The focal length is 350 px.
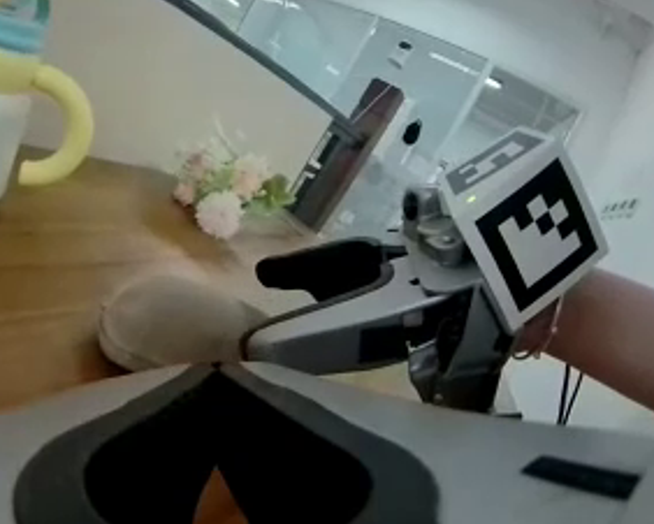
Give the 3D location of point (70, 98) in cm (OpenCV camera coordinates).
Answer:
(-19.7, -12.6, 20.4)

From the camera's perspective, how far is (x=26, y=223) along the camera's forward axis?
0.738 feet

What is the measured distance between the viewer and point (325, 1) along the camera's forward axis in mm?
3264

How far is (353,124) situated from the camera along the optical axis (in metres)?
1.420

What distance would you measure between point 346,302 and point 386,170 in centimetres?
338.0

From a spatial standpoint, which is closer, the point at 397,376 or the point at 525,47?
the point at 397,376

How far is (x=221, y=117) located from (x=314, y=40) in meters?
3.486

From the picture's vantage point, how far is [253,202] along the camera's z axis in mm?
480

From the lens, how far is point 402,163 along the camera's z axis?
3338mm

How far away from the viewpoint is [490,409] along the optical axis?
0.204 metres

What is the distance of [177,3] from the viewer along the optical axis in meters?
0.384

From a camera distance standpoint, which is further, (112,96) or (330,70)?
(330,70)

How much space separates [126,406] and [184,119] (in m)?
0.562

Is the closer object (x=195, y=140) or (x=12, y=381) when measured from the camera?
(x=12, y=381)

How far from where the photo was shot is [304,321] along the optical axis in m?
0.174

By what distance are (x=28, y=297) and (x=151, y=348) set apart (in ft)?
0.322

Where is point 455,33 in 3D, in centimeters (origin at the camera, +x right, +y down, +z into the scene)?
(130.9, -199.7, 288.0)

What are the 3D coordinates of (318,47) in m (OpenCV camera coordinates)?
(0.026, -2.277, 3.379)

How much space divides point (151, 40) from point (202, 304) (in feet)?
1.347

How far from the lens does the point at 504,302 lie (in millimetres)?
163

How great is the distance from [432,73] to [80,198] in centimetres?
352.4

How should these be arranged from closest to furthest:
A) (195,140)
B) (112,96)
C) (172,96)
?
(112,96) → (172,96) → (195,140)

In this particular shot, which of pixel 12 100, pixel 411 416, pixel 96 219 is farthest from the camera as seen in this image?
pixel 96 219
